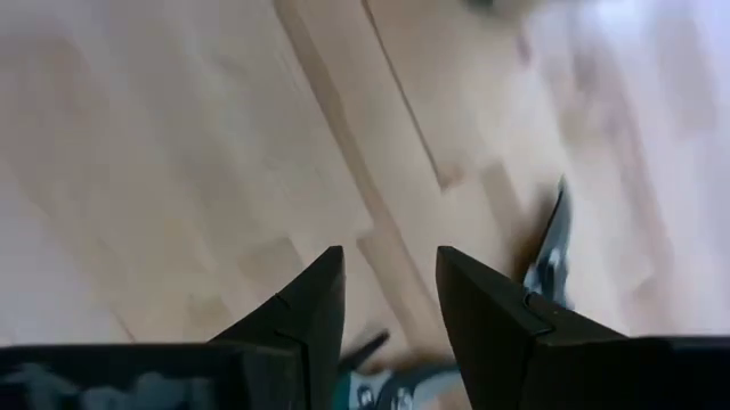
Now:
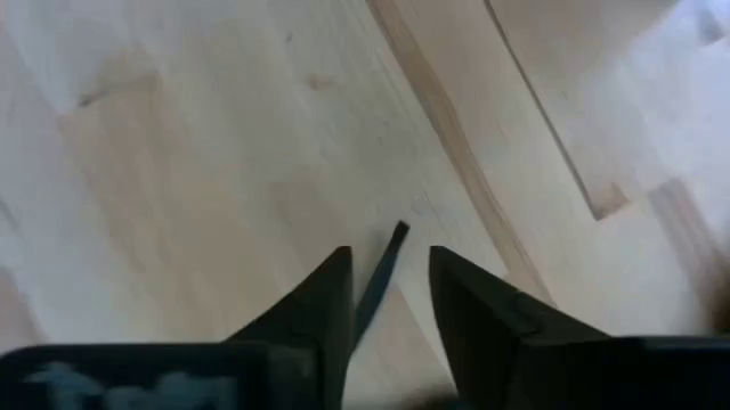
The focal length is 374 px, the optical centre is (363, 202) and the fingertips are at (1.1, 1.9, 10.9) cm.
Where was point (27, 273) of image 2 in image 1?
out of view
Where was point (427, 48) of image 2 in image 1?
[320, 45]
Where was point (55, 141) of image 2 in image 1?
out of view
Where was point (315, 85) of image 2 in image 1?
[223, 68]
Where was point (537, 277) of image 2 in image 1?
[399, 234]
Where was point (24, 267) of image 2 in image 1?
out of view
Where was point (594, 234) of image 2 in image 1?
[440, 201]
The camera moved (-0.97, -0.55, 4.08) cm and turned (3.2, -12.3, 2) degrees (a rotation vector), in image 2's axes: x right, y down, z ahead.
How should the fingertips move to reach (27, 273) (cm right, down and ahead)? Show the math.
In image 1: out of view, so can't triangulate
Estimated depth ~ 14.7 cm
Right of the camera ~ -13.4 cm
Down from the camera ~ 2.9 cm
From the fingertips = (right, down, depth) - fingertips = (-13.4, 2.9, 14.7) - (1.1, 1.9, 10.9) = (-14.5, 1.0, 3.8) cm
Between the fingers? no
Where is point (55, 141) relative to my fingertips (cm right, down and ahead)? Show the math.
In image 1: out of view, so can't triangulate
Estimated depth ~ 14.5 cm
Right of the camera ~ -12.1 cm
Down from the camera ~ -2.4 cm
From the fingertips = (right, down, depth) - fingertips = (-12.1, -2.4, 14.5) - (1.1, 1.9, 10.9) = (-13.2, -4.3, 3.6) cm
Between the fingers? no
